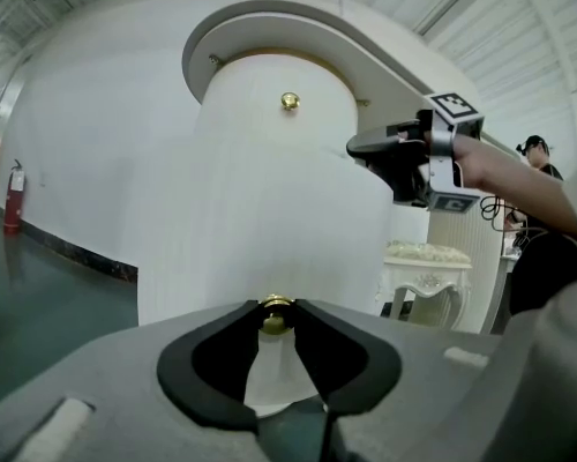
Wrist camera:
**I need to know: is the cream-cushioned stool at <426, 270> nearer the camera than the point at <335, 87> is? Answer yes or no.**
no

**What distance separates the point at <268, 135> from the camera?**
21.4 cm

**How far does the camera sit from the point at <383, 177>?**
22.6 cm

